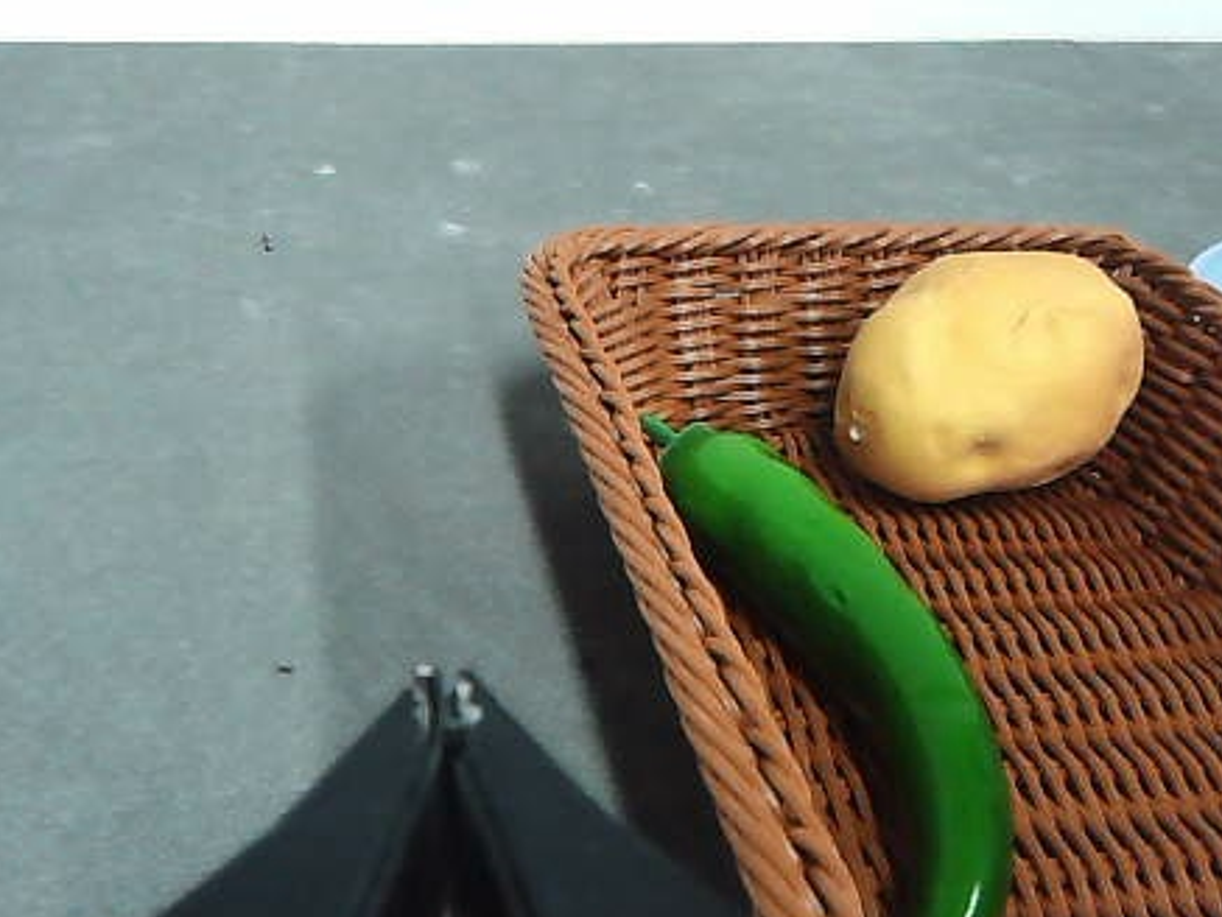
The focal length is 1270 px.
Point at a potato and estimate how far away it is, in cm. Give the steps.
Pixel: (994, 373)
Edges: (843, 377), (1139, 377)
Apparent span = 1139 - 843 = 296 px
Actual span ≈ 7.7 cm
Distance = focal length × actual span / apparent span = 1270 × 7.7 / 296 = 33.0 cm
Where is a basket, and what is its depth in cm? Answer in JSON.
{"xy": [1131, 602], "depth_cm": 31.7}
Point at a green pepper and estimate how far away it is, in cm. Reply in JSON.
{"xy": [801, 566], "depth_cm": 28.2}
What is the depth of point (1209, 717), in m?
0.28
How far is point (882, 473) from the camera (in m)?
0.33
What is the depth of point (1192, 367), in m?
0.34
